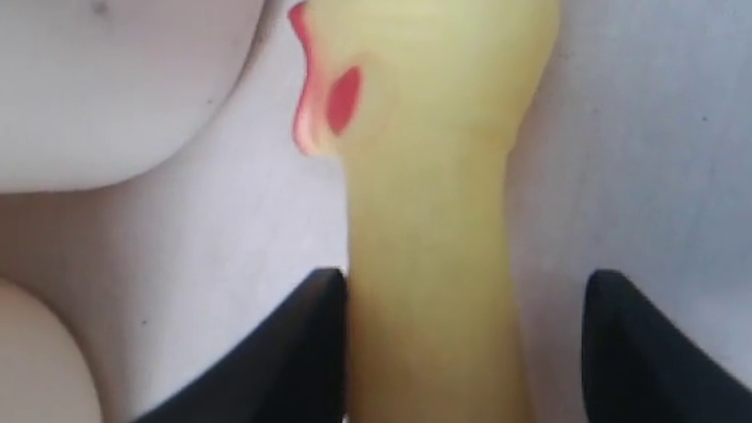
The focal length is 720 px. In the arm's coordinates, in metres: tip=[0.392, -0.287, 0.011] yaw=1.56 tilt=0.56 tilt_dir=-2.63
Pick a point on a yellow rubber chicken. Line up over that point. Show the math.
Yellow rubber chicken: at (428, 24)
Spot straight below the gripper: (470, 320)
Offset right in the image: about -0.004 m
Offset up in the image: about 0.047 m
Image right, in the arm's axes = (cos(yaw), sin(yaw)) = (cos(1.56), sin(1.56)) = (0.011, 1.000)
Image up, in the arm's axes = (-sin(yaw), cos(yaw)) = (-1.000, 0.011)
Move = offset right * image right + offset up * image up = -0.004 * (0.011, 1.000) + 0.047 * (-1.000, 0.011) = (-0.047, -0.003) m
New position = tip + move = (0.392, -0.287) + (-0.047, -0.003) = (0.345, -0.290) m
Length of the move = sqrt((-0.047)^2 + (-0.003)^2) = 0.047 m
Lined up already (within 0.02 m)? 0.047 >= 0.02, so no
